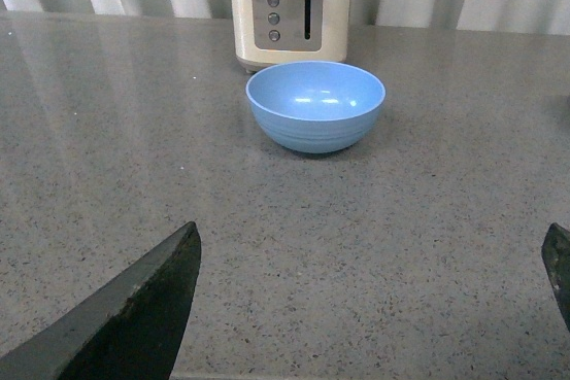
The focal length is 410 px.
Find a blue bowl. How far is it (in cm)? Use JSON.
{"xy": [314, 106], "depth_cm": 46.0}
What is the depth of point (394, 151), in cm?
41.3
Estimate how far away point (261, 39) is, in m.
0.517
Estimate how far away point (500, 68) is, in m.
0.630
